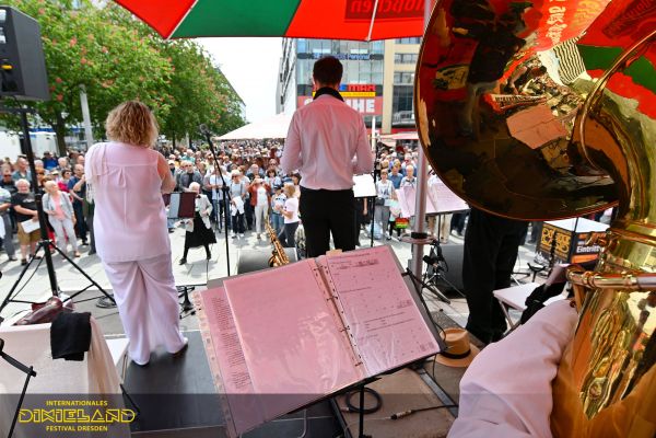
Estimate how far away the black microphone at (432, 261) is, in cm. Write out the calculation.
Opposite edges: (423, 259), (441, 261)
Actual size across the line of sight ≈ 20.3 cm
Size in pixels = √((441 - 423)² + (261 - 259)²) = 18 px
Focal length ≈ 360 px
Depth = focal length · actual size / size in pixels = 360 · 20.3 / 18 = 406.0 cm
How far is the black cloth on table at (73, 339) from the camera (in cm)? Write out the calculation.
Opposite edges: (70, 311), (70, 361)
Actual size across the line of sight ≈ 20.2 cm
Size in pixels = 361 - 311 = 50 px
Depth = focal length · actual size / size in pixels = 360 · 20.2 / 50 = 145.4 cm
